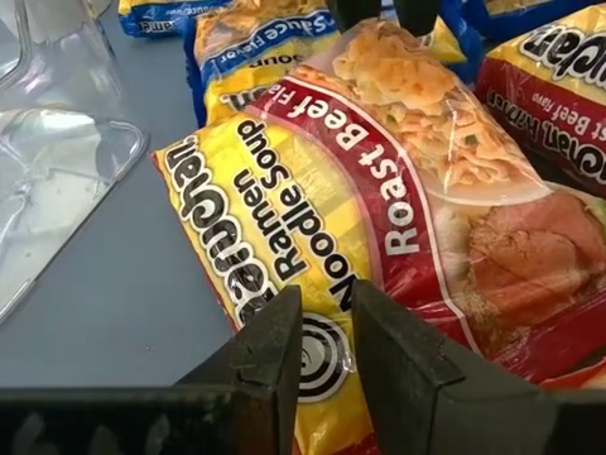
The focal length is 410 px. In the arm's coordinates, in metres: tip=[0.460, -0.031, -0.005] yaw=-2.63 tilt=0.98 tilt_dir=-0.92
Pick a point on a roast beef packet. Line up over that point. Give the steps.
Roast beef packet: at (413, 240)
Going straight down, the gripper lands at: (327, 302)
Gap right in the image ≈ 0.025 m
Gap up in the image ≈ 0.011 m
Image right, in the arm's axes = (cos(yaw), sin(yaw)) = (cos(-2.63), sin(-2.63)) = (-0.872, -0.490)
Image up, in the arm's axes = (-sin(yaw), cos(yaw)) = (0.490, -0.872)
Move = gap right * image right + gap up * image up = 0.025 * (-0.872, -0.490) + 0.011 * (0.490, -0.872) = (-0.016, -0.022) m
New position = tip + move = (0.460, -0.031) + (-0.016, -0.022) = (0.444, -0.053) m
Distance to move = sqrt((-0.016)^2 + (-0.022)^2) = 0.027 m
Lined up to begin with (within 0.02 m)? 0.027 >= 0.02, so no
